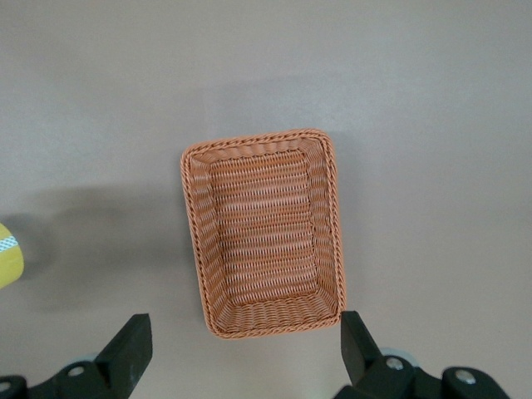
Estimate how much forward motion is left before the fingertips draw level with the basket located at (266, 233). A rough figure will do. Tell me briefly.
Estimated 416 millimetres.
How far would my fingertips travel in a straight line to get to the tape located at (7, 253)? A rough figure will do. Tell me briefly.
Around 441 millimetres to the tape located at (7, 253).
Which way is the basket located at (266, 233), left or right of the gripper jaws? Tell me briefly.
My answer: right.
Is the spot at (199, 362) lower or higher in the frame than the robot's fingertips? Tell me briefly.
The spot at (199, 362) is lower in the frame.
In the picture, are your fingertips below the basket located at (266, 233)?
Yes.
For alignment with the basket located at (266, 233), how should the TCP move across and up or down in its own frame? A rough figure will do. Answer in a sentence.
It's 12 millimetres to the right and 49 millimetres down in the gripper's frame.
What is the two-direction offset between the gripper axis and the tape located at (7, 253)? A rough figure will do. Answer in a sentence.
The gripper should go 343 millimetres to the left and 45 millimetres down.
